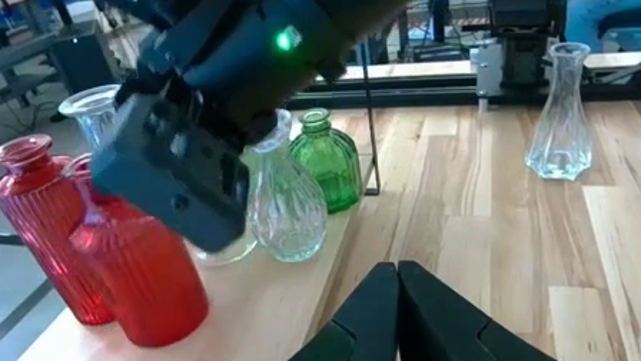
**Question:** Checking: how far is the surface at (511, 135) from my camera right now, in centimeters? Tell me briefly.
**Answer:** The distance between the lens and the surface at (511, 135) is 56.3 cm.

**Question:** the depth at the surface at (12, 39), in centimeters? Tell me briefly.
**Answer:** The range from the camera to the surface at (12, 39) is 374.2 cm.

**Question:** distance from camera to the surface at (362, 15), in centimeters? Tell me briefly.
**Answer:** From the lens, the surface at (362, 15) is about 18.5 cm away.

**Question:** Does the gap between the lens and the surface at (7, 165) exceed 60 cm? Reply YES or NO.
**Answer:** NO.

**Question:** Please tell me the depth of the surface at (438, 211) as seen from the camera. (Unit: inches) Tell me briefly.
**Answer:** In this image, the depth of the surface at (438, 211) is roughly 18.0 in.

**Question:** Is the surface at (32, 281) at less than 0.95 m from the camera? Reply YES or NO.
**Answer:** NO.

